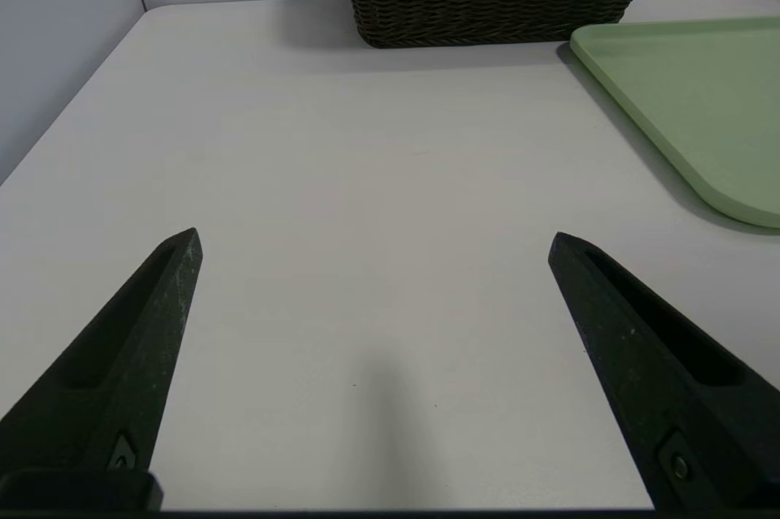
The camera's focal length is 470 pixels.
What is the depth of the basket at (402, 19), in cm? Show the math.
Actual size ≈ 23.6 cm
Edge pixels: (355, 20), (618, 20)
Apparent size = 618 - 355 = 263 px
Depth = focal length · actual size / apparent size = 470 · 23.6 / 263 = 42.2 cm
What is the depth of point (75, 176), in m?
0.311
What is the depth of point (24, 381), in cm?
20.2
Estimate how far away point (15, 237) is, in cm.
27.1
